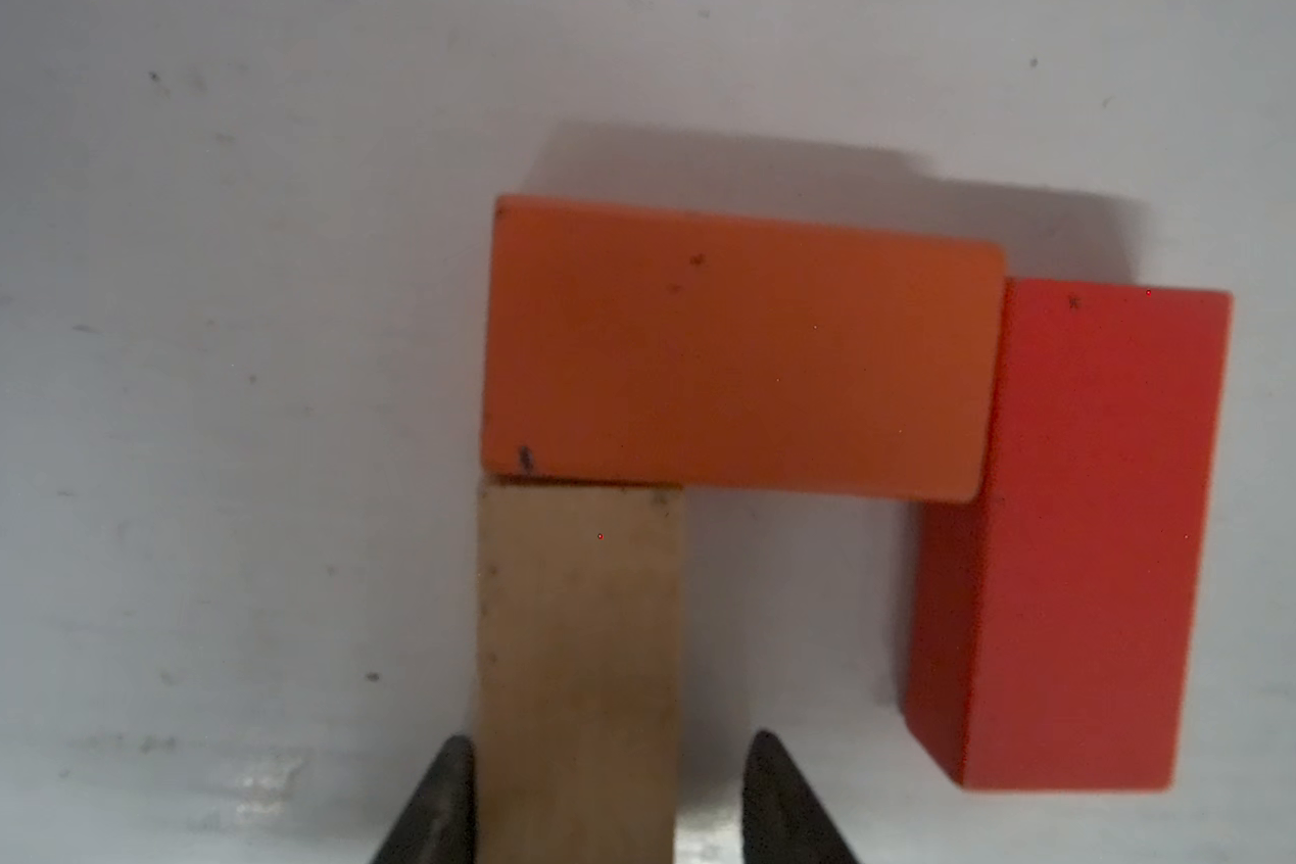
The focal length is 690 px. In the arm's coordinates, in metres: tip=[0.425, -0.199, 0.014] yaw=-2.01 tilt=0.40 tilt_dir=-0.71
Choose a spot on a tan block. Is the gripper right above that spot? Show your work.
Tan block: at (577, 678)
Spot straight below the gripper: (607, 764)
Gap right in the picture ≈ -0.005 m
Gap up in the picture ≈ 0.018 m
Picture right, in the arm's axes = (cos(yaw), sin(yaw)) = (cos(-2.01), sin(-2.01)) = (-0.425, -0.905)
Picture up, in the arm's axes = (-sin(yaw), cos(yaw)) = (0.905, -0.425)
Move = gap right * picture right + gap up * picture up = -0.005 * (-0.425, -0.905) + 0.018 * (0.905, -0.425) = (0.018, -0.003) m
Target = tip + move = (0.425, -0.199) + (0.018, -0.003) = (0.443, -0.202) m
Length of the move = sqrt(0.018^2 + (-0.003)^2) = 0.018 m
Lined up (within 0.02 m)? 0.018 < 0.02, so yes
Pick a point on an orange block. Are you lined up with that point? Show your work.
Orange block: at (736, 349)
Spot straight below the gripper: (607, 764)
Gap right in the picture ≈ 0.013 m
Gap up in the picture ≈ 0.054 m
Picture right, in the arm's axes = (cos(yaw), sin(yaw)) = (cos(-2.01), sin(-2.01)) = (-0.425, -0.905)
Picture up, in the arm's axes = (-sin(yaw), cos(yaw)) = (0.905, -0.425)
Move = gap right * picture right + gap up * picture up = 0.013 * (-0.425, -0.905) + 0.054 * (0.905, -0.425) = (0.043, -0.035) m
Target = tip + move = (0.425, -0.199) + (0.043, -0.035) = (0.468, -0.234) m
Length of the move = sqrt(0.043^2 + (-0.035)^2) = 0.055 m
Lined up (within 0.02 m)? 0.055 >= 0.02, so no
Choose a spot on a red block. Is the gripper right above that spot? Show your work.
Red block: at (1065, 539)
Spot straight below the gripper: (607, 764)
Gap right in the picture ≈ 0.054 m
Gap up in the picture ≈ 0.032 m
Picture right, in the arm's axes = (cos(yaw), sin(yaw)) = (cos(-2.01), sin(-2.01)) = (-0.425, -0.905)
Picture up, in the arm's axes = (-sin(yaw), cos(yaw)) = (0.905, -0.425)
Move = gap right * picture right + gap up * picture up = 0.054 * (-0.425, -0.905) + 0.032 * (0.905, -0.425) = (0.006, -0.062) m
Target = tip + move = (0.425, -0.199) + (0.006, -0.062) = (0.431, -0.261) m
Length of the move = sqrt(0.006^2 + (-0.062)^2) = 0.062 m
Lined up (within 0.02 m)? 0.062 >= 0.02, so no
